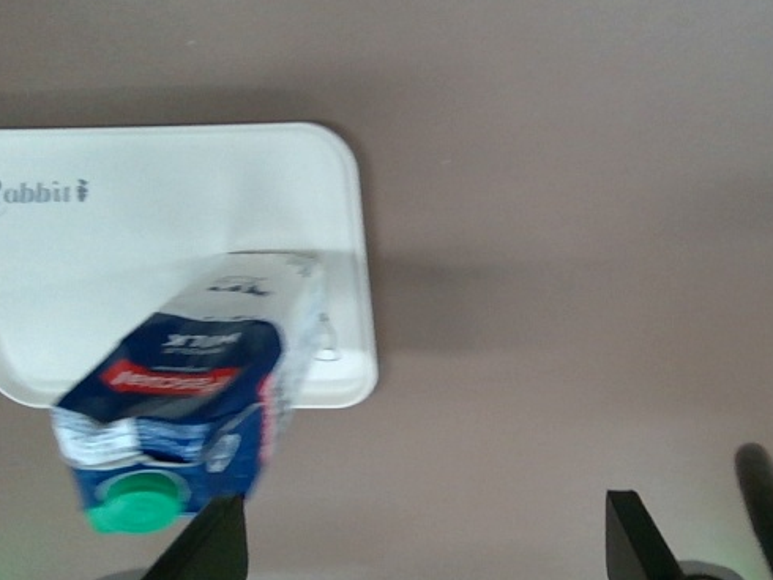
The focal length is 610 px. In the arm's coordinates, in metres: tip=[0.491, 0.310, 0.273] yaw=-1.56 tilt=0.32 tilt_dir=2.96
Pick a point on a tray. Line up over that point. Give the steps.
Tray: pixel (147, 213)
Going straight down, the gripper lands at: (470, 199)
Error right in the picture ≈ -0.219 m
Error up in the picture ≈ -0.007 m
Picture right, in the arm's axes = (cos(yaw), sin(yaw)) = (cos(-1.56), sin(-1.56)) = (0.011, -1.000)
Picture up, in the arm's axes = (-sin(yaw), cos(yaw)) = (1.000, 0.011)
Move = error right · picture right + error up · picture up = -0.219 · (0.011, -1.000) + (-0.007) · (1.000, 0.011) = (-0.009, 0.219) m
New position = tip + move = (0.491, 0.310) + (-0.009, 0.219) = (0.482, 0.529) m
Length of the move = √((-0.009)² + 0.219²) = 0.219 m
Lined up to begin with (within 0.02 m)? 0.219 ≥ 0.02, so no
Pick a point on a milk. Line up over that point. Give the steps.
Milk: pixel (177, 405)
Going straight down, the gripper lands at: (470, 199)
Error right in the picture ≈ -0.115 m
Error up in the picture ≈ -0.031 m
Picture right, in the arm's axes = (cos(yaw), sin(yaw)) = (cos(-1.56), sin(-1.56)) = (0.011, -1.000)
Picture up, in the arm's axes = (-sin(yaw), cos(yaw)) = (1.000, 0.011)
Move = error right · picture right + error up · picture up = -0.115 · (0.011, -1.000) + (-0.031) · (1.000, 0.011) = (-0.032, 0.115) m
New position = tip + move = (0.491, 0.310) + (-0.032, 0.115) = (0.459, 0.425) m
Length of the move = √((-0.032)² + 0.115²) = 0.119 m
Lined up to begin with (within 0.02 m)? 0.119 ≥ 0.02, so no
